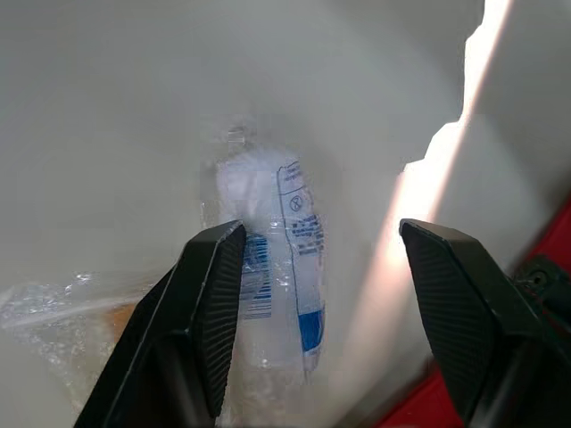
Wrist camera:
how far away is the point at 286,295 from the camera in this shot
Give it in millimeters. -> Depth: 107 mm.
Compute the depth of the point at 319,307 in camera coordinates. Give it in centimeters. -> About 11 cm.
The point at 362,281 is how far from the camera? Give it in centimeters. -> Close to 12 cm.
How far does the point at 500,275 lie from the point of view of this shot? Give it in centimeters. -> The point at 500,275 sits about 7 cm away.
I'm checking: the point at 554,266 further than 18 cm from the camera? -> no
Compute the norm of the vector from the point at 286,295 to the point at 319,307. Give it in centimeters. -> Best guess: 1 cm.
